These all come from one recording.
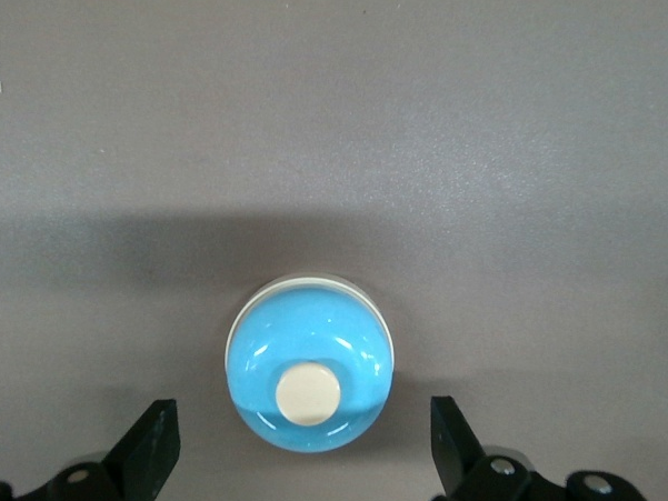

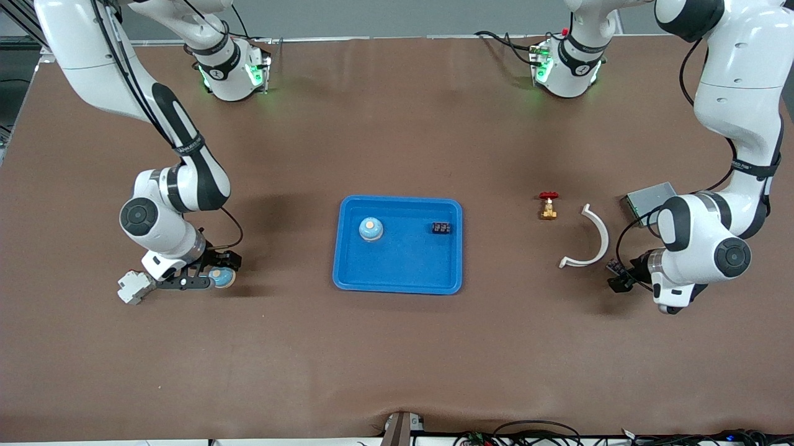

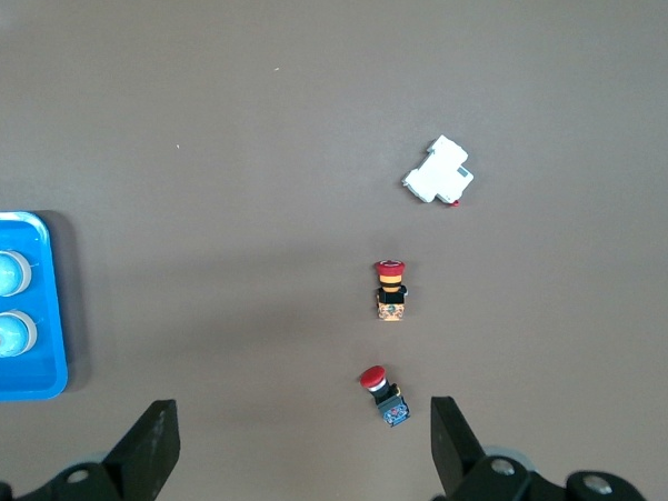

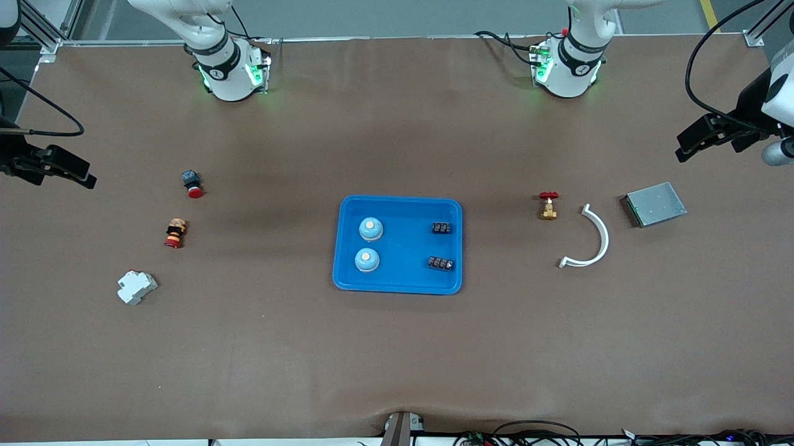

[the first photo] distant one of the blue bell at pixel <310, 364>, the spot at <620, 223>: spot at <620, 223>
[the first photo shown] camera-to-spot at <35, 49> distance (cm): 16.1
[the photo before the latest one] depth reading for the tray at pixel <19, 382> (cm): 61.5
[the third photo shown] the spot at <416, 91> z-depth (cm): 56.2
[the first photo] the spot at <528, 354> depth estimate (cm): 17.3
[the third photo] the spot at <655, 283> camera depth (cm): 58.6
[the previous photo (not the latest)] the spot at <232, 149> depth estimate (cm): 57.6
